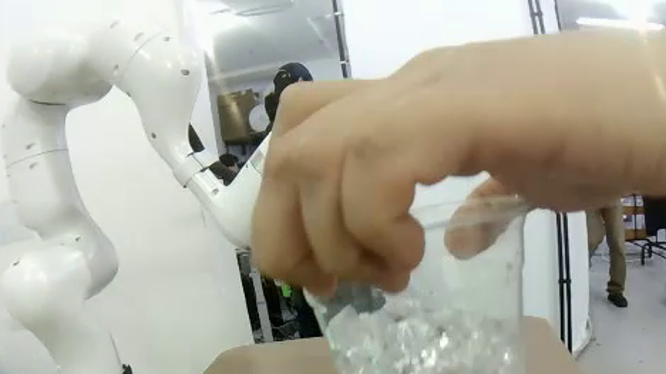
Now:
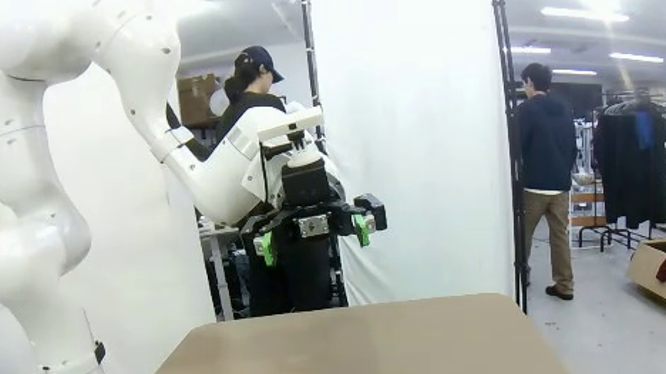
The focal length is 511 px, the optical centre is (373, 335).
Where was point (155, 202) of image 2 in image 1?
[189, 220]
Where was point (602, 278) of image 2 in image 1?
[643, 291]
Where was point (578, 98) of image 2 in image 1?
hidden
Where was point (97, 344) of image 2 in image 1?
[124, 368]
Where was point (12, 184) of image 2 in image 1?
[35, 208]
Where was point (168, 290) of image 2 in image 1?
[203, 308]
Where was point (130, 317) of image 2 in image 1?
[165, 335]
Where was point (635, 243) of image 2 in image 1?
out of view
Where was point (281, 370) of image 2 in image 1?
out of view
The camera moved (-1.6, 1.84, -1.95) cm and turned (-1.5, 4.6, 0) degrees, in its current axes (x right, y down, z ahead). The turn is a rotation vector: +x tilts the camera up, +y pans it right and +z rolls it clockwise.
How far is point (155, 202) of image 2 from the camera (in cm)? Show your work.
In image 1: (189, 220)
Lens distortion: too large to triangulate
Depth by eye ≈ 159.6 cm
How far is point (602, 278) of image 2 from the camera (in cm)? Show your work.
In image 1: (643, 291)
Lens distortion: too large to triangulate
Depth by eye ≈ 375.8 cm
